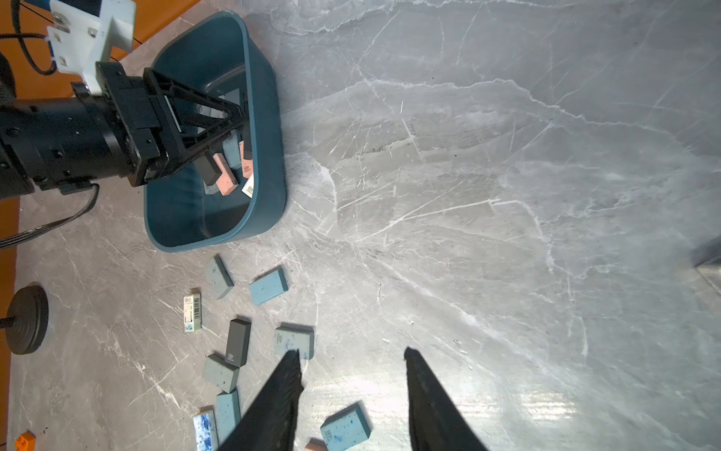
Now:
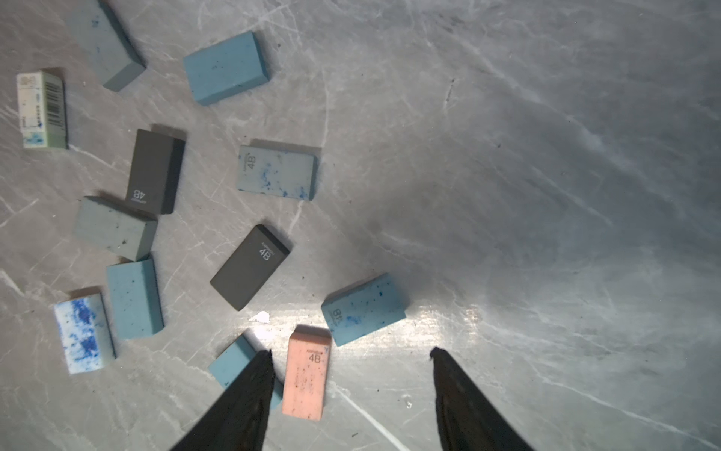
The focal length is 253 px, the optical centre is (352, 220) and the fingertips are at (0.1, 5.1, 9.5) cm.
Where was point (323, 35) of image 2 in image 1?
[312, 264]
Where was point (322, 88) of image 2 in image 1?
[313, 292]
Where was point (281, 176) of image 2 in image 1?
[294, 346]
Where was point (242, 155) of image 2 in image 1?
[276, 334]
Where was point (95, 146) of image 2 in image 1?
[212, 326]
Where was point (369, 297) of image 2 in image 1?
[345, 423]
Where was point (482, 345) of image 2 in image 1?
out of view
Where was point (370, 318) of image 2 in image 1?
[347, 437]
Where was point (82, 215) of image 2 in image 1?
[206, 366]
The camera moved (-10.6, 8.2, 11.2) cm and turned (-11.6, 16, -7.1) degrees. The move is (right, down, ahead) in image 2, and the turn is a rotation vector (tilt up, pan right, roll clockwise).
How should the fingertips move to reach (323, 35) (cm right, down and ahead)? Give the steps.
Same point in image 1: (312, 264)
Lens distortion: small, but non-square pixels can throw off triangulation
Estimated depth: about 14.9 cm
Right of the camera: about -1.7 cm
Down from the camera: about -10.1 cm
From the fingertips = (right, down, depth) - fingertips = (-1.7, -10.1, 14.9) - (0.1, 5.1, 9.5) = (-1.8, -15.2, 5.4) cm
Would closing now pinch that exact spot? no
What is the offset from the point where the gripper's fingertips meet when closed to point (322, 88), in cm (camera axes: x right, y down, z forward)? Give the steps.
Same point in image 1: (313, 292)
Lens distortion: small, but non-square pixels can throw off triangulation
Estimated depth: about 15.1 cm
Right of the camera: about -1.8 cm
Down from the camera: about -7.3 cm
From the fingertips = (right, down, depth) - fingertips = (-1.8, -7.3, 15.1) - (0.1, 5.1, 9.5) = (-1.9, -12.4, 5.6) cm
Would closing now pinch that exact spot? no
